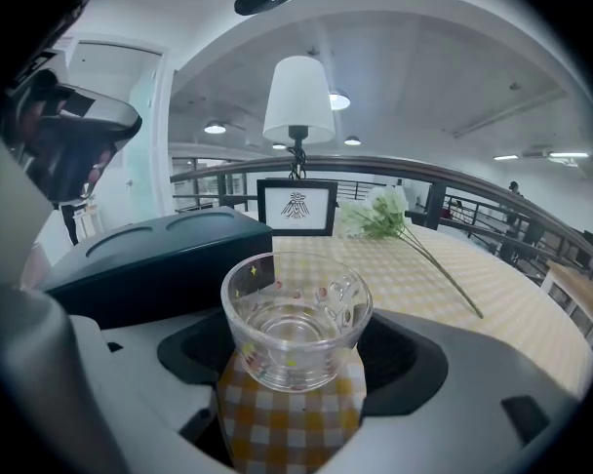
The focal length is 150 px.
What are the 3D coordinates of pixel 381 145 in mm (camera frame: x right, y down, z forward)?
(2803, -3022, 4001)

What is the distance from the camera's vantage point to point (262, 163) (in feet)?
2.536

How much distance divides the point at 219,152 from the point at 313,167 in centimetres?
482.4

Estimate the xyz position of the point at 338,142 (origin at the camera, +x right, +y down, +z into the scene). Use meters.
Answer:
(1.416, -3.172, 4.364)

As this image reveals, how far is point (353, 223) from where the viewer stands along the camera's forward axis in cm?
26.2

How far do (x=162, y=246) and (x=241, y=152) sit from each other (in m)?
5.749

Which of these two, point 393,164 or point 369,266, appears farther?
point 393,164

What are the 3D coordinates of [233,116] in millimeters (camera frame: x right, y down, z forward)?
(-1749, -3335, 3239)

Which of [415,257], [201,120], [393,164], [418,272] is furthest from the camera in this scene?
[201,120]

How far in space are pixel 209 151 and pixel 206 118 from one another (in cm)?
104.2

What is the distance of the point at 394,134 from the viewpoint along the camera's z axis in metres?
3.398

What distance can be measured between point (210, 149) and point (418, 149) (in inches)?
259.59

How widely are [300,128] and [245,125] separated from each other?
4.710 meters

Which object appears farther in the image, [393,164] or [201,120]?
[201,120]

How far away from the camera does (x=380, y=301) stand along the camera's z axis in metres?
0.132

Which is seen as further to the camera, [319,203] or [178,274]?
[319,203]

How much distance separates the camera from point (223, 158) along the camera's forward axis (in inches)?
172.82

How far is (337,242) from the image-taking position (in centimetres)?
27.3

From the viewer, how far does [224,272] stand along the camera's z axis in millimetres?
116

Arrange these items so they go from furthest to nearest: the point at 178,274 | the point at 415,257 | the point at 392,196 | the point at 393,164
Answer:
the point at 393,164 → the point at 392,196 → the point at 415,257 → the point at 178,274

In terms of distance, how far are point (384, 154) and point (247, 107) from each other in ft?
15.203

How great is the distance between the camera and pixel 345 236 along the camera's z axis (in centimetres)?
29.9

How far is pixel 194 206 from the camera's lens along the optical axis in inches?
169.57
